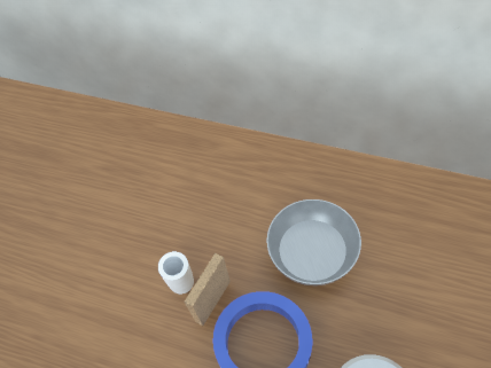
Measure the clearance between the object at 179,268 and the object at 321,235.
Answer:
8.7 cm.
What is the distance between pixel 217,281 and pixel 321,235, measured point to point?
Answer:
13.8 cm.
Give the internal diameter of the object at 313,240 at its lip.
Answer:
9.8 cm.
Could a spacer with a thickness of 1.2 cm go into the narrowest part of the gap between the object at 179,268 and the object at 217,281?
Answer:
Yes.
